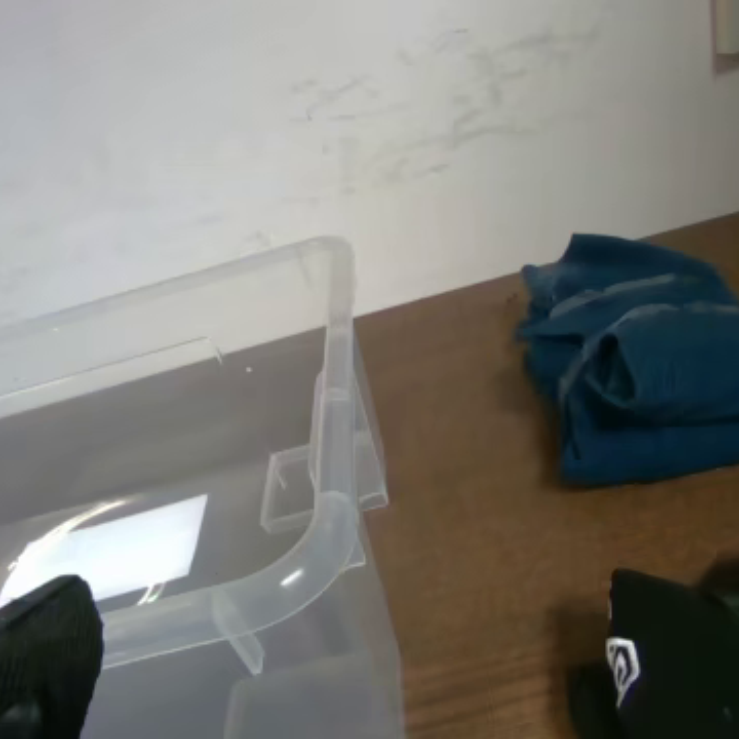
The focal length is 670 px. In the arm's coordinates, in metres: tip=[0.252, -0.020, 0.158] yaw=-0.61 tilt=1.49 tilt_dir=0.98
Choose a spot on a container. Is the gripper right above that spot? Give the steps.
Container: at (126, 442)
Going straight down, the gripper lands: below the image
Offset right in the image ~ -0.239 m
Offset up in the image ~ 0.304 m
Image right, in the arm's axes = (cos(yaw), sin(yaw)) = (cos(-0.61), sin(-0.61)) = (0.820, -0.573)
Image up, in the arm's axes = (-sin(yaw), cos(yaw)) = (0.573, 0.820)
Move = offset right * image right + offset up * image up = -0.239 * (0.820, -0.573) + 0.304 * (0.573, 0.820) = (-0.022, 0.386) m
Goal = tip + move = (0.252, -0.020) + (-0.022, 0.386) = (0.230, 0.366) m
Length of the move = sqrt((-0.022)**2 + 0.386**2) = 0.387 m
Lined up (within 0.02 m)? 0.387 >= 0.02, so no
